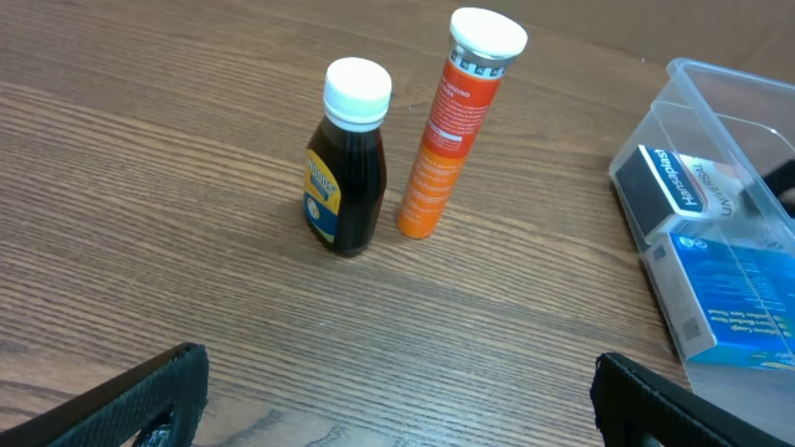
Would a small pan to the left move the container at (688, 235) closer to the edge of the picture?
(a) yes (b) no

a

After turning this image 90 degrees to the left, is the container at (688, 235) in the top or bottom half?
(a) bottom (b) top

b

